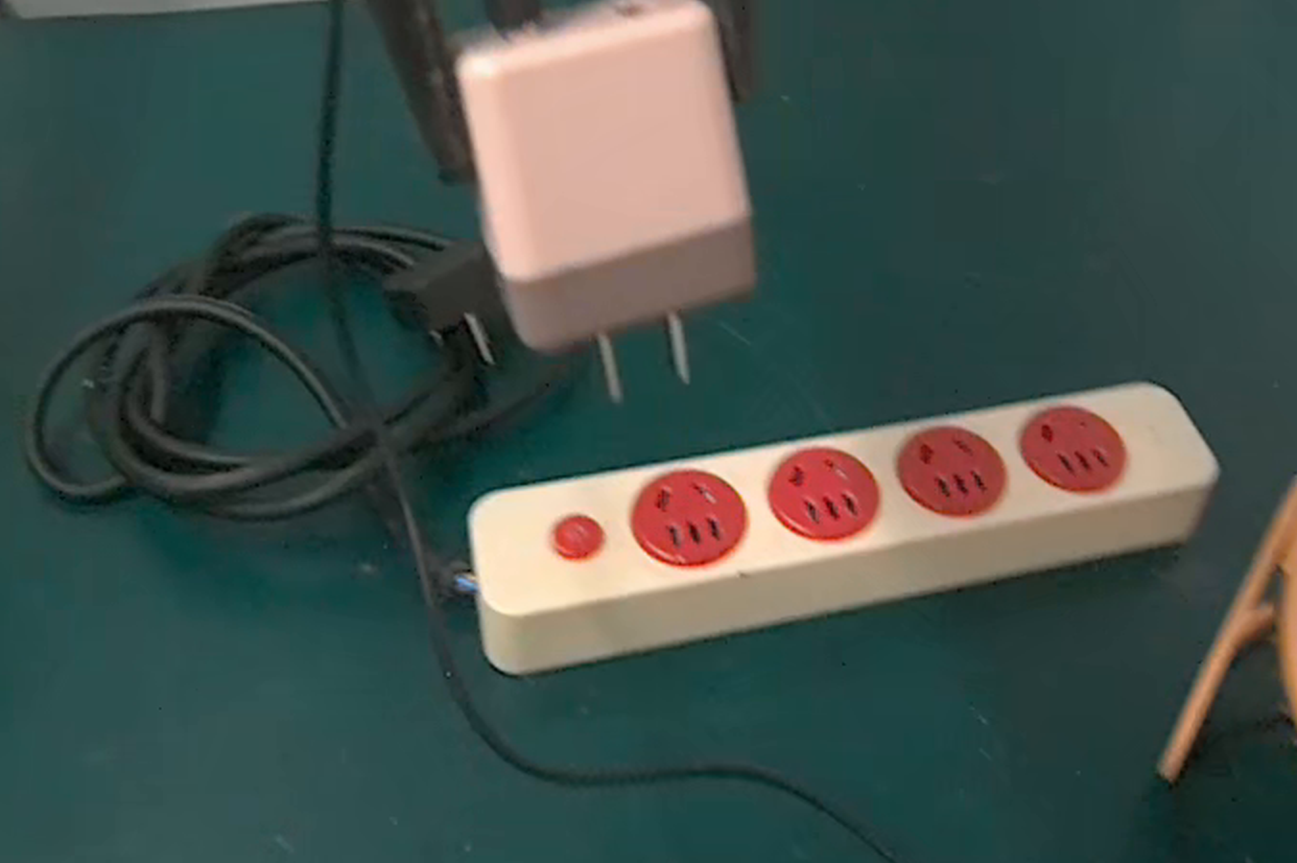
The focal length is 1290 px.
Give me the range from the camera to the pink plug adapter near (593,100). Answer in centimetres. It's 18.9 cm away.
How wide is the pink plug adapter near (593,100) from the gripper's point of view (centimetres)? Roughly 3.9 cm.
